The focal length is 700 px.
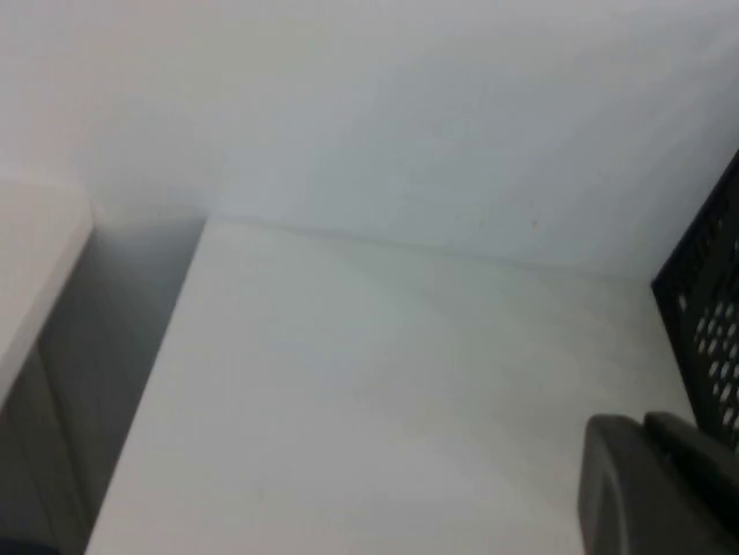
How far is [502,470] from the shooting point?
0.472 m

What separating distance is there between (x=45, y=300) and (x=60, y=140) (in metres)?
0.131

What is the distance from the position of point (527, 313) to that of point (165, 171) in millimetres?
323

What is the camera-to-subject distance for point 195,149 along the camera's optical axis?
0.553 metres

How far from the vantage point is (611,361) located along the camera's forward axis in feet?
1.868

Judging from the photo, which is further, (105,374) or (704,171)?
(105,374)

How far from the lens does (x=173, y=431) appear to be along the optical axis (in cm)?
44.8

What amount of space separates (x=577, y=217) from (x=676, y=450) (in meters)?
0.517

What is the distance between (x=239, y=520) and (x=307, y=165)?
0.917 feet

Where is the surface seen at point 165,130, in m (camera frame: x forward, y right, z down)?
(0.542, -0.154, -0.121)

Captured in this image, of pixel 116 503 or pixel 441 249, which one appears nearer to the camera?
pixel 116 503

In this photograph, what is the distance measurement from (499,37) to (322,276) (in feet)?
0.755

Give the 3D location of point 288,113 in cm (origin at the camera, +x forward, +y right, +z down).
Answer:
(52.8, -5.8, -13.1)

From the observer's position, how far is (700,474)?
0.090 metres

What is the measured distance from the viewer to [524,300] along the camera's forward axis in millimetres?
606

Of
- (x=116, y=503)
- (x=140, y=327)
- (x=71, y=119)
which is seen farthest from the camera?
(x=140, y=327)

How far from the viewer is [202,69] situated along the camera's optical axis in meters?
0.505

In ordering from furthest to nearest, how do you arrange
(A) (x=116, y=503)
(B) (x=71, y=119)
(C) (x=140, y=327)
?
(C) (x=140, y=327) > (B) (x=71, y=119) > (A) (x=116, y=503)

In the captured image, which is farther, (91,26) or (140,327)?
(140,327)

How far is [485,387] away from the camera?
0.524 metres

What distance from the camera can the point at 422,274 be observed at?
23.94 inches

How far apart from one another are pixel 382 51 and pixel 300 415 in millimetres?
260

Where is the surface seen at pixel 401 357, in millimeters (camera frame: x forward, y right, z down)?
(531, 28, 54)
